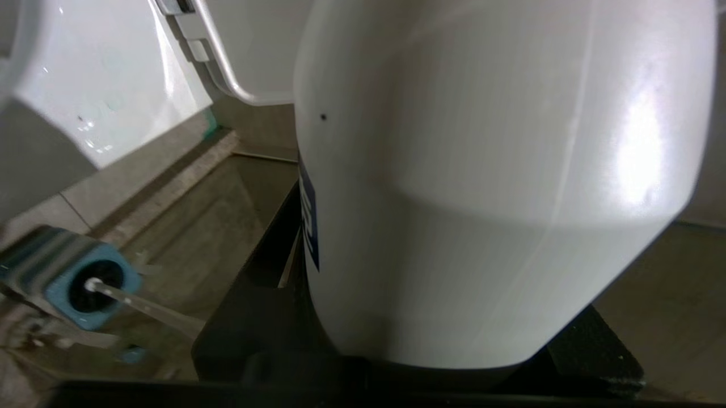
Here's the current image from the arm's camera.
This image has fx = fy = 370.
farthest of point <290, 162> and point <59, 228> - Point <290, 162>.
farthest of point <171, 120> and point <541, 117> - Point <171, 120>.
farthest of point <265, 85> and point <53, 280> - Point <53, 280>.
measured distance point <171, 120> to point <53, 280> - 34 cm.
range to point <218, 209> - 90 cm.
